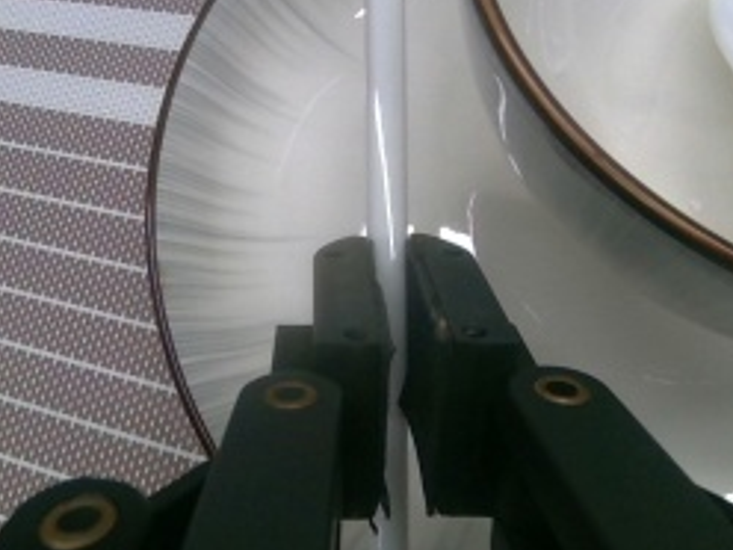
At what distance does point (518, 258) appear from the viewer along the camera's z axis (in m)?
0.139

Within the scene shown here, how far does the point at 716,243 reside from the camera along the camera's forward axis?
0.067 metres

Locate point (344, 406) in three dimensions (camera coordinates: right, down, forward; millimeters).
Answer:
(-3, 15, 75)

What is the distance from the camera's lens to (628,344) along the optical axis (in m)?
0.131

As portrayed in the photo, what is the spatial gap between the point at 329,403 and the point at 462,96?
0.100 metres

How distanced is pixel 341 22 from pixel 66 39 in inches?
3.29

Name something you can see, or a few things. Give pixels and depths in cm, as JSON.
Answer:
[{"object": "white plate", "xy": [264, 184], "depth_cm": 14.1}, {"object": "thin white chopstick", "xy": [385, 96], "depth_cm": 9.1}, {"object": "white bowl", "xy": [589, 22], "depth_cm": 12.7}]

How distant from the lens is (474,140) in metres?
0.146

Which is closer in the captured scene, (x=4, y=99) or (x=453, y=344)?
(x=453, y=344)

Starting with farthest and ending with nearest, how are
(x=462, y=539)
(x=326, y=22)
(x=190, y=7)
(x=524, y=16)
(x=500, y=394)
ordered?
1. (x=190, y=7)
2. (x=326, y=22)
3. (x=524, y=16)
4. (x=462, y=539)
5. (x=500, y=394)

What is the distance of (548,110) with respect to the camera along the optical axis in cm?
7.2

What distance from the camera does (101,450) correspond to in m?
0.147

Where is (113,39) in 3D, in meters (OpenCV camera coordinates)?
(-0.071, -0.066, 0.172)

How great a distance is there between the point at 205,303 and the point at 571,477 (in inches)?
3.27

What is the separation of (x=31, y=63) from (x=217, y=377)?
118 mm

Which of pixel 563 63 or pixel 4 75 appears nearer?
pixel 563 63

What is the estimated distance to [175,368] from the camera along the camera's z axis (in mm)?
115

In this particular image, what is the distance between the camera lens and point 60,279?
0.158 m
